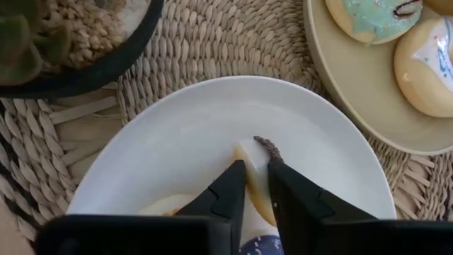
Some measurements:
claw alignment to the white-frosted donut at (423, 69) ... right 13.9 cm, then up 3.9 cm
forward distance from the gripper tips along the gripper's pointing direction to the round white plate at (163, 159) ... 1.8 cm
the round white plate at (163, 159) lateral displacement from the jaws ... left 4.7 cm
